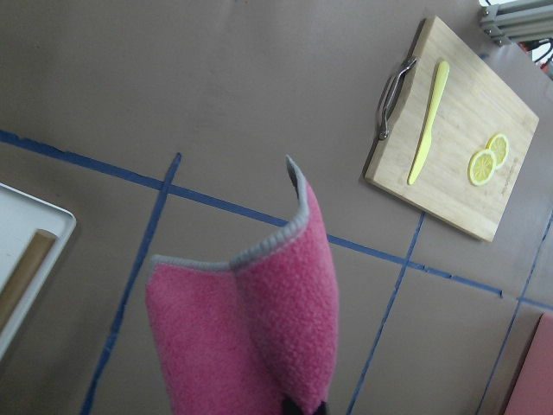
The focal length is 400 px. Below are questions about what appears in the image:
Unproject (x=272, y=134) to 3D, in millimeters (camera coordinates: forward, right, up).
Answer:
(465, -5, 87)

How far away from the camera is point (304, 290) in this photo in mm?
148

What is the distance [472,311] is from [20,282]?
2.404 feet

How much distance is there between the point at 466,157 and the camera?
63.0cm

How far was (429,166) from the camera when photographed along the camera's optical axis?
0.59 metres

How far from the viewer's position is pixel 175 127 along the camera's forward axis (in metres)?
0.41

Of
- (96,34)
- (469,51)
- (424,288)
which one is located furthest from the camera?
(424,288)

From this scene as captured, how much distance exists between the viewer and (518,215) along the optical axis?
77.1cm

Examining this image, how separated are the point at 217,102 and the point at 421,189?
33.4 cm

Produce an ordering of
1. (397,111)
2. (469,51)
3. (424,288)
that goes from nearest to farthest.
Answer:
(397,111)
(469,51)
(424,288)

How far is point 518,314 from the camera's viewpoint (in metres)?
0.85

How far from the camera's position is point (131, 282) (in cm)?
41.8

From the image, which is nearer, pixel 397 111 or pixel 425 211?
pixel 397 111

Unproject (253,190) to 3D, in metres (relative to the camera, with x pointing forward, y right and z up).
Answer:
(0.468, -0.027, 0.022)

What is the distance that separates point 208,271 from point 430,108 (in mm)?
482

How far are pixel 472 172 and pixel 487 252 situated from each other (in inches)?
7.37

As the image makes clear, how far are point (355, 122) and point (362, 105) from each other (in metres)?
0.02

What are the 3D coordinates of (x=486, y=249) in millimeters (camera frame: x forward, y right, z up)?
(740, 385, -73)

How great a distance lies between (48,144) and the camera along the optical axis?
0.35 m

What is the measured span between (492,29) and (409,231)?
325 millimetres

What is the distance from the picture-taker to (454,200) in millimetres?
639

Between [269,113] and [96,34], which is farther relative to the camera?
[269,113]

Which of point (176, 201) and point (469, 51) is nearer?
point (176, 201)
